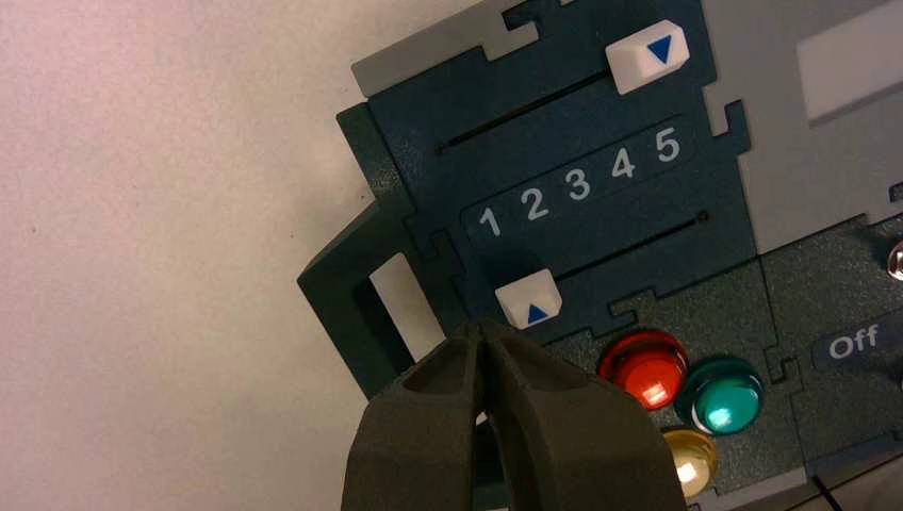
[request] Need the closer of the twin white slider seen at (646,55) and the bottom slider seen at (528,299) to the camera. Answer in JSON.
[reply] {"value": "twin white slider"}
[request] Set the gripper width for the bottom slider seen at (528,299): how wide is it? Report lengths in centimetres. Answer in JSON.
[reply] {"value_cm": 1.9}
